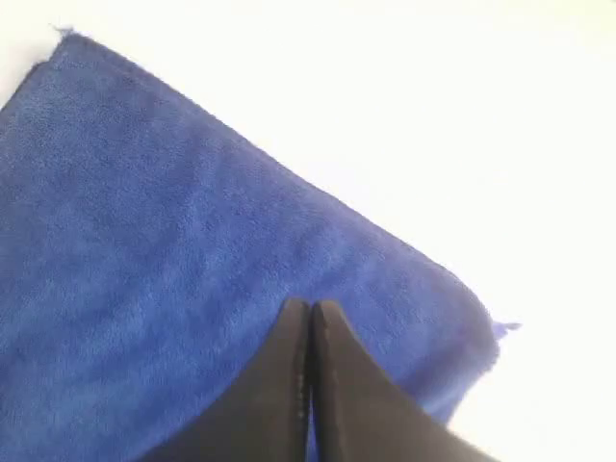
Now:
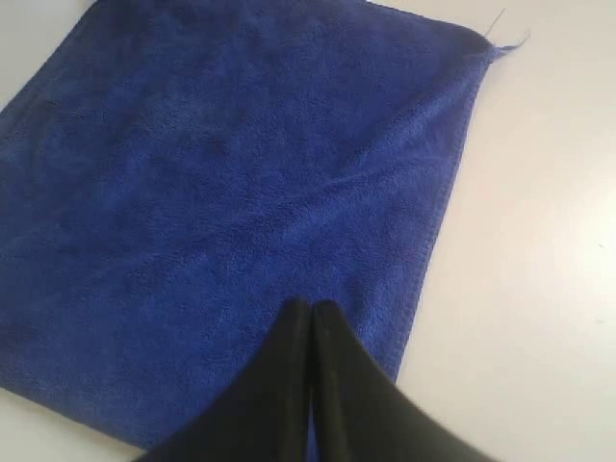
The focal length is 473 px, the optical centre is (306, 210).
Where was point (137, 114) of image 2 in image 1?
out of view
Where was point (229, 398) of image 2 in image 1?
on the gripper
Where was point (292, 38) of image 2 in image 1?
[249, 274]
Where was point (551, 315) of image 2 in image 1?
out of view
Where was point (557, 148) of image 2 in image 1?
out of view
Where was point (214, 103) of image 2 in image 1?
[115, 385]
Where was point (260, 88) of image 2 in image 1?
[187, 364]
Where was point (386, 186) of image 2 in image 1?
out of view
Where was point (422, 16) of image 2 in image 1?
[425, 250]
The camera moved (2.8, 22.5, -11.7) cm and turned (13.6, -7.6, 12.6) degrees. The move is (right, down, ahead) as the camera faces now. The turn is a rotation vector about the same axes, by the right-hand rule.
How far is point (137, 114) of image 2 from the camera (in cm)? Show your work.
In image 1: out of view, so can't triangulate
Estimated depth: about 32.3 cm
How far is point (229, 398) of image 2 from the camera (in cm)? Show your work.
In image 1: it moves with the camera, so can't triangulate
Estimated depth: about 7.4 cm
